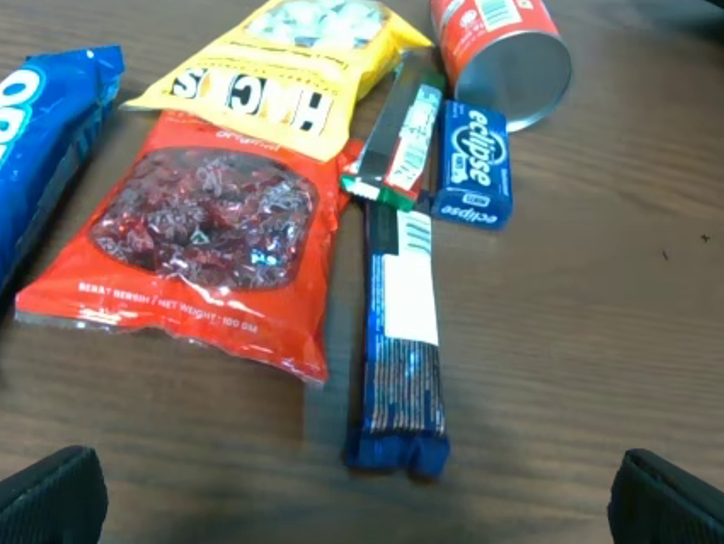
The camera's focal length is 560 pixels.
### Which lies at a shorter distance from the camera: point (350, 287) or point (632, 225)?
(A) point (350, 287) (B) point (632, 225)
(A)

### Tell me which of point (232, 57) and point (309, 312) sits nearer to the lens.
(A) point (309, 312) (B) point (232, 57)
(A)

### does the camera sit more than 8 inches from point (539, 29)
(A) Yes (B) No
(A)

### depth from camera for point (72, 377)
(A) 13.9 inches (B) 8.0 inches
(B)

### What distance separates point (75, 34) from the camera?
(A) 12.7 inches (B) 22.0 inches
(A)

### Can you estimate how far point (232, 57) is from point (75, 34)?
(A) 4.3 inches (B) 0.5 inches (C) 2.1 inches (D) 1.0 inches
(A)

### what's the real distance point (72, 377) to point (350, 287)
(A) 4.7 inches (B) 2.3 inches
(A)

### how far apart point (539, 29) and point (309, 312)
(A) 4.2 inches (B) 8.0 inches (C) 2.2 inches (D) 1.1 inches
(B)

